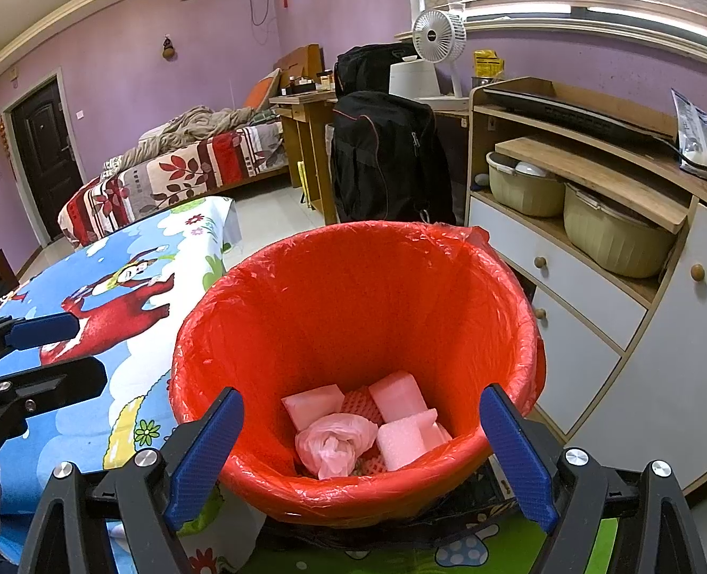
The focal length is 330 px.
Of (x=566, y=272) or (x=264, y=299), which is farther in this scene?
(x=566, y=272)

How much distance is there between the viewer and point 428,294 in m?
0.314

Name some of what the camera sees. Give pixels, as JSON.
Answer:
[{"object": "dark door", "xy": [44, 149]}]

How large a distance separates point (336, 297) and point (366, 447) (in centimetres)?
16.4

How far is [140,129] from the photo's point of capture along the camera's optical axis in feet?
9.180

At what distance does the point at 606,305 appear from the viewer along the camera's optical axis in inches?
17.39

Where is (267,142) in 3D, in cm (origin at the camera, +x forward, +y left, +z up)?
(216.0, 62.4, 105.2)

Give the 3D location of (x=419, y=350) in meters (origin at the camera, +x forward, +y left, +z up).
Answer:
(0.362, -0.074, -0.071)

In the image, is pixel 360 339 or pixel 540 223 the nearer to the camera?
pixel 360 339

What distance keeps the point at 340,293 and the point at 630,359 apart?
496 millimetres

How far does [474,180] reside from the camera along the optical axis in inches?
27.59

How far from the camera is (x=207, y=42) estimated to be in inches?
101.95

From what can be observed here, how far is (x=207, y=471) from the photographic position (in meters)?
0.077

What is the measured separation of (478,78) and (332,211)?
115.0cm

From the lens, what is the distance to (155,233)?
1.682ft

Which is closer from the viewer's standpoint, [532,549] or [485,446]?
[485,446]

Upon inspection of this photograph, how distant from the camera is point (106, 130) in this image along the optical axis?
261.0cm

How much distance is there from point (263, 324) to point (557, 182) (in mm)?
577
